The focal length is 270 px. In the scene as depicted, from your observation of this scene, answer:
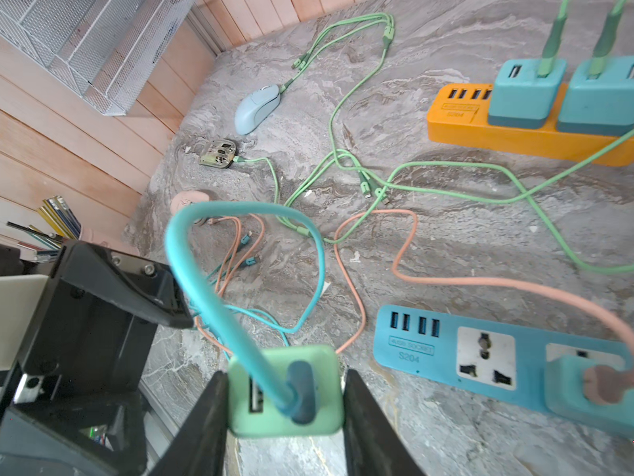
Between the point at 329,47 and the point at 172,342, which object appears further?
the point at 329,47

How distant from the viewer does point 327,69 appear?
18.68 inches

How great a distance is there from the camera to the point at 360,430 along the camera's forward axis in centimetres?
7.5

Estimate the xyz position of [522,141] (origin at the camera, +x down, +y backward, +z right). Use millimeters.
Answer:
(-84, -270, 189)

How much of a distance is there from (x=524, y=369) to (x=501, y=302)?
0.057 m

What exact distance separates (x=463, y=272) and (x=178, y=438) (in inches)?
10.39

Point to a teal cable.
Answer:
(184, 263)

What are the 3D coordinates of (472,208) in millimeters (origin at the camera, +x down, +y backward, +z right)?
(-28, -283, 151)

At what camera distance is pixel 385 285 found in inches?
11.46

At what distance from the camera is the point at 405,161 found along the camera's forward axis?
1.103 feet

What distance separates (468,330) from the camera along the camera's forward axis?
0.726ft

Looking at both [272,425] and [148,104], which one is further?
[148,104]

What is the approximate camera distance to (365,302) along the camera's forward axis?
29.3 cm

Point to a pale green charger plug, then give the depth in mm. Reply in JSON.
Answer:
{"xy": [325, 390], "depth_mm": 86}

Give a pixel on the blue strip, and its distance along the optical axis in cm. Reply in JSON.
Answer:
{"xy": [416, 345], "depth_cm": 23.1}

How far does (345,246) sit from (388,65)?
27.4 centimetres

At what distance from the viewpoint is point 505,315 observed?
0.242m

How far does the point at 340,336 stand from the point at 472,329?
4.82 inches

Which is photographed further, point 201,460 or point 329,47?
point 329,47

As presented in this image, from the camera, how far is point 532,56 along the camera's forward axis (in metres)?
0.318
